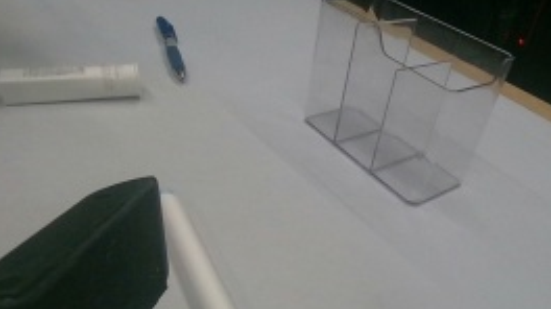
To set a cup down right next to the organizer at pixel 408,80, which side of the image should it go on, left or right? Answer in JSON. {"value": "right"}
Sharing only one half of the picture, left or right, which half would mostly leave out the organizer at pixel 408,80? Answer in JSON. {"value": "left"}
